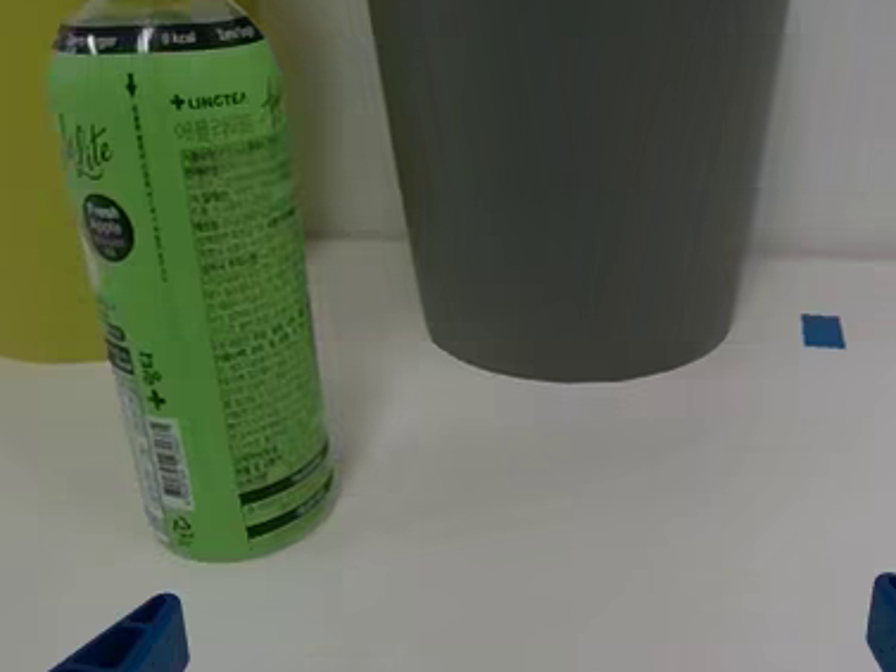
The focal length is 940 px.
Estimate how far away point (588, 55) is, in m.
0.347
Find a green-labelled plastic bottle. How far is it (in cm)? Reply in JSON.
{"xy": [193, 257], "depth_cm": 26.0}
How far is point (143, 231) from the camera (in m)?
0.255
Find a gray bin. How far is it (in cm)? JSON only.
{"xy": [581, 70], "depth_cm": 35.0}
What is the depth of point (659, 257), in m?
0.395
